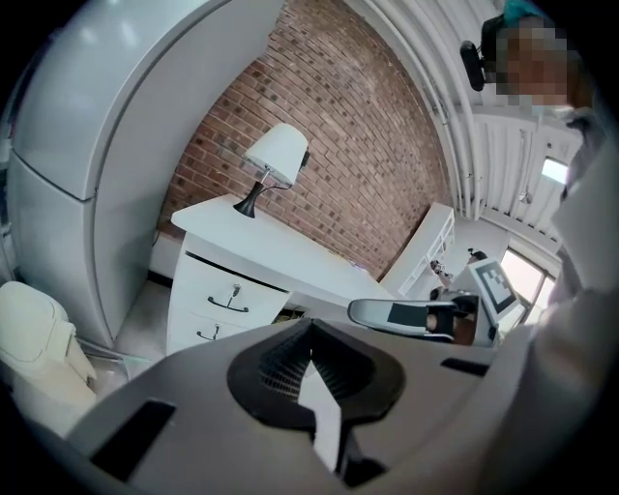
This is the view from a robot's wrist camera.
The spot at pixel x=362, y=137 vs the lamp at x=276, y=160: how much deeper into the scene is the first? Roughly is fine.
45 centimeters
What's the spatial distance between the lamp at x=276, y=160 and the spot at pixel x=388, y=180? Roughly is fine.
112 centimeters
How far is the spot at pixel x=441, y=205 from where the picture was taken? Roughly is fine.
141 centimeters
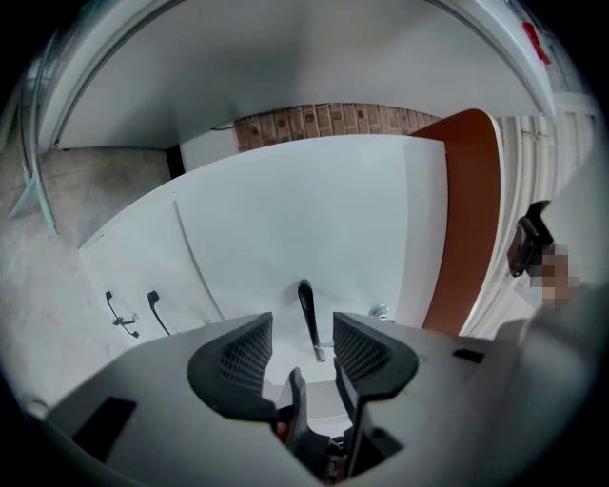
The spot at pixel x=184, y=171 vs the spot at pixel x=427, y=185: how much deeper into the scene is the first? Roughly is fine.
40 centimeters
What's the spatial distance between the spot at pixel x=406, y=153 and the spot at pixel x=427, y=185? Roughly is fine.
4 centimeters
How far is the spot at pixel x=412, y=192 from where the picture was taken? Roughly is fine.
12 centimeters
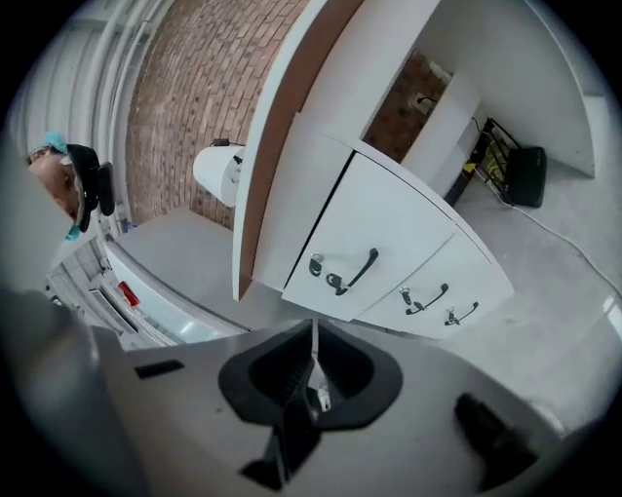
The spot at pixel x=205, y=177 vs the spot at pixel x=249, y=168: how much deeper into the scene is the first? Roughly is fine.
27 centimeters
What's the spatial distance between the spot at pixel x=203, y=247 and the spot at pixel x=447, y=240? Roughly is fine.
90 centimeters
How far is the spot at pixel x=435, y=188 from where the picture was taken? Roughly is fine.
58 centimeters
